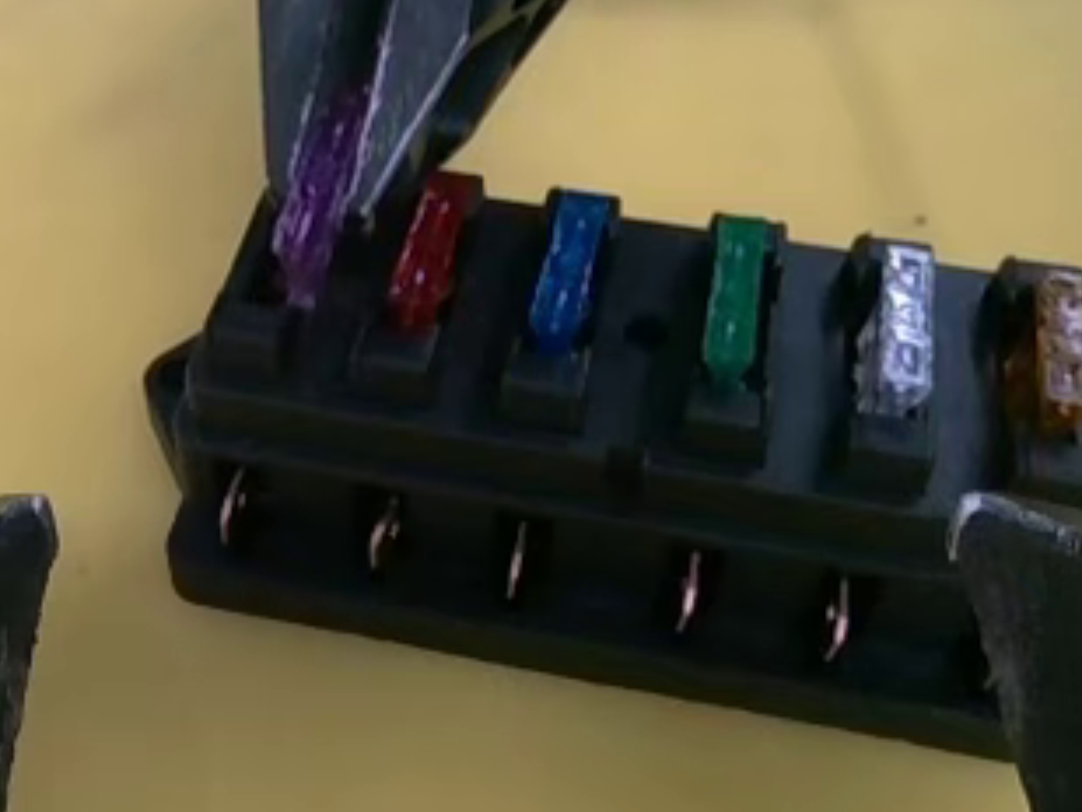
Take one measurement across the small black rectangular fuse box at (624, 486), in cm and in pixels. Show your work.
Real size ≈ 4.9 cm
Edges: (590, 676), (672, 225)
Size in pixels = √((672 − 590)² + (676 − 225)²) = 458 px
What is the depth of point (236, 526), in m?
0.152
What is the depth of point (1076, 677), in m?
0.087
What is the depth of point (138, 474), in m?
0.169
